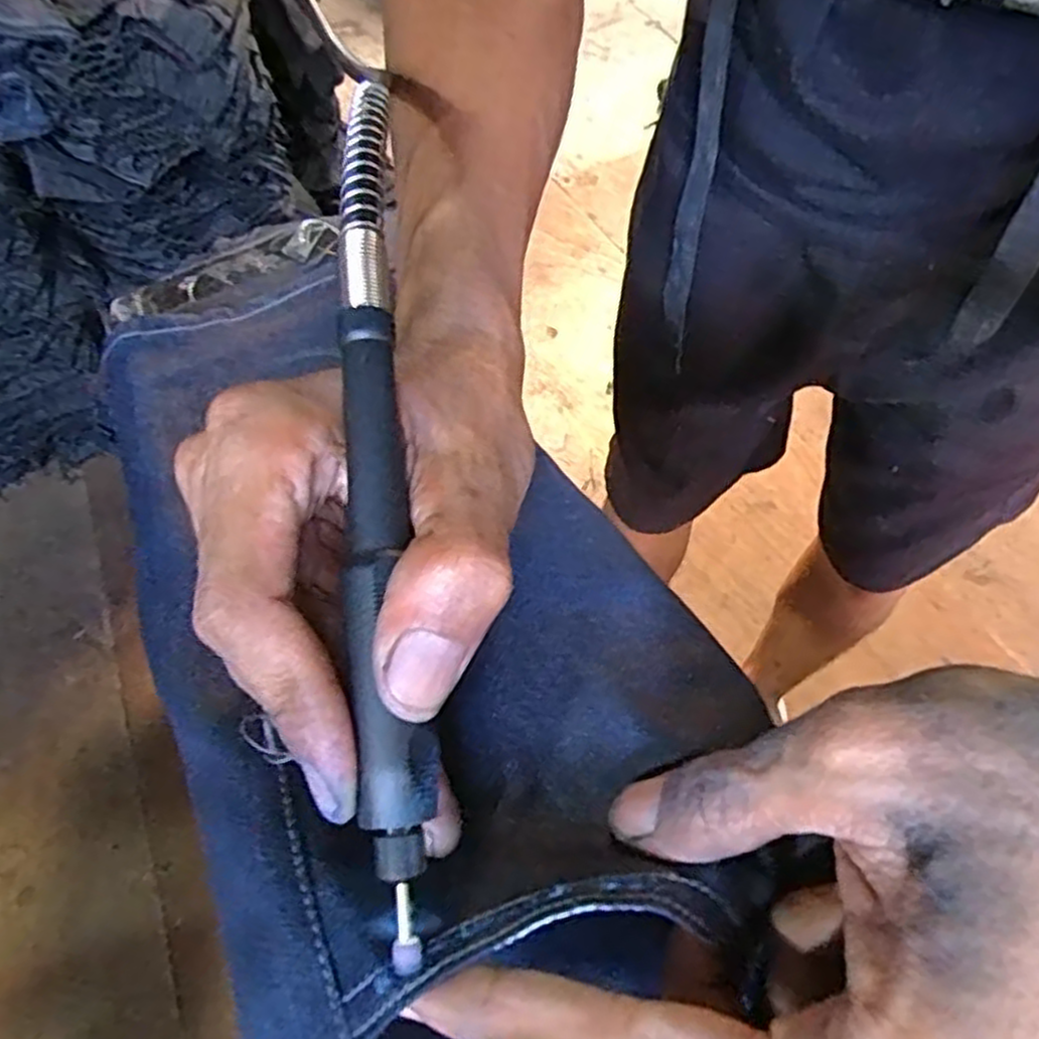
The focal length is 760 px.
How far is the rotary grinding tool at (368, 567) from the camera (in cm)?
18.6
